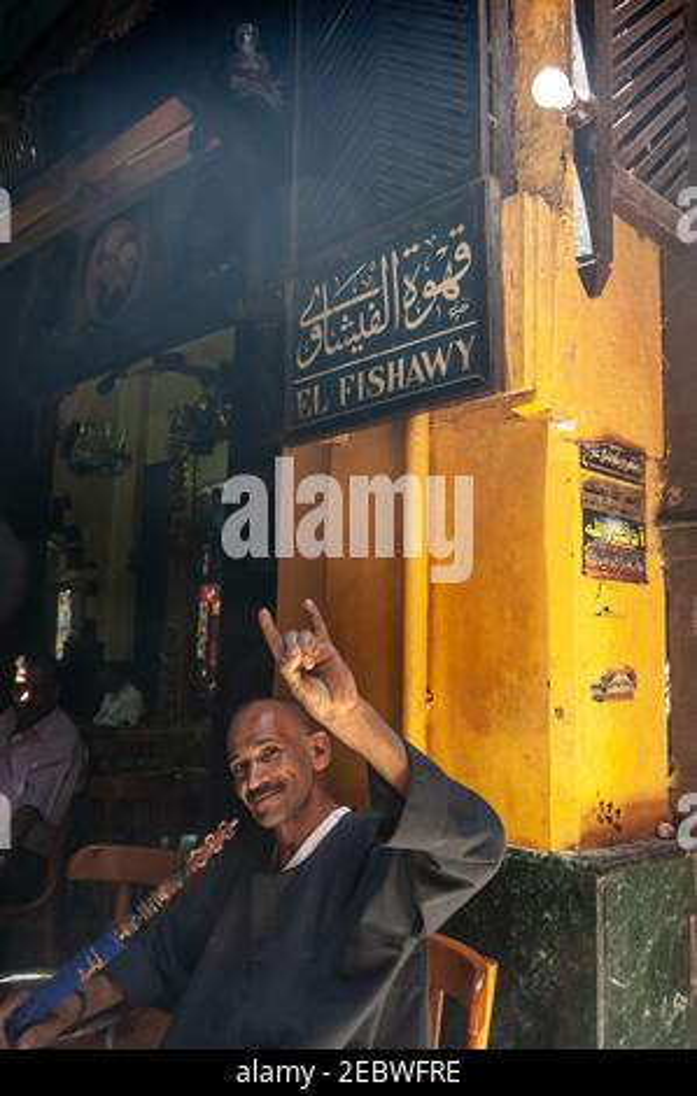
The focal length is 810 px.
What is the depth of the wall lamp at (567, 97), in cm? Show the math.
Endpoints: (536, 75), (592, 121)
True size ≈ 26.8 cm
Size in pixels = √((592 − 536)² + (121 − 75)²) = 72 px
Distance from the camera = focal length × true size ÷ size in pixels = 810 × 26.8 ÷ 72 = 301.5 cm
